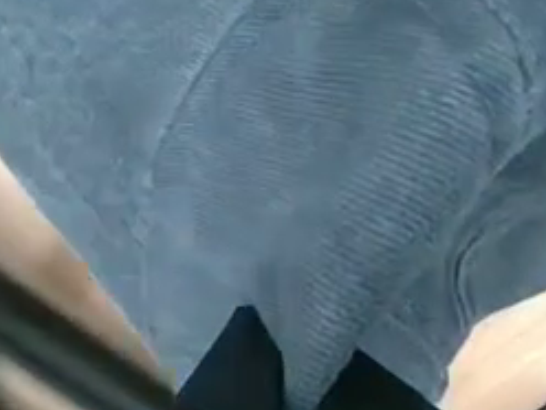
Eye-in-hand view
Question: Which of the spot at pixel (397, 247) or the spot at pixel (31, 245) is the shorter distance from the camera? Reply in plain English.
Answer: The spot at pixel (397, 247) is closest.

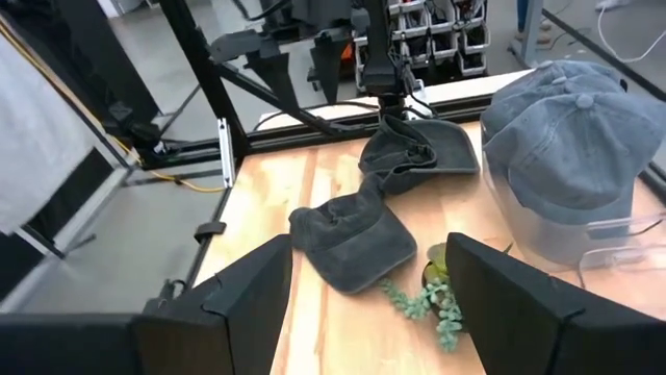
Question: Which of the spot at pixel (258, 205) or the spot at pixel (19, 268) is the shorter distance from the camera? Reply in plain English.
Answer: The spot at pixel (258, 205) is closest.

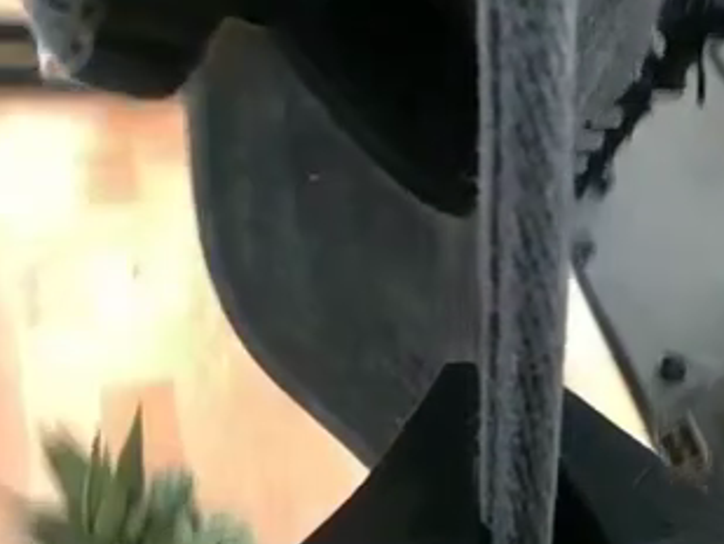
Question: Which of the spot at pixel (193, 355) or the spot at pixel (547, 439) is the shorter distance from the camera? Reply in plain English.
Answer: The spot at pixel (547, 439) is closest.

